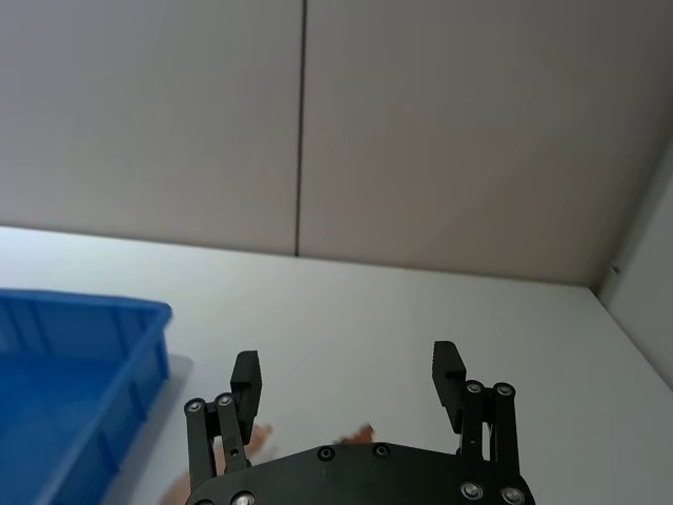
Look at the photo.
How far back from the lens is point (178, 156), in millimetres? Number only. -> 554
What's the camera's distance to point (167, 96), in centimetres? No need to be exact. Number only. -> 52
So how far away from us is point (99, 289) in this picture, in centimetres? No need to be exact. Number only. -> 50
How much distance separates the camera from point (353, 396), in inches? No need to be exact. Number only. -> 15
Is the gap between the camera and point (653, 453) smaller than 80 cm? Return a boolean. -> true
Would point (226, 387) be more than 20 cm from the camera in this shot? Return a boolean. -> true
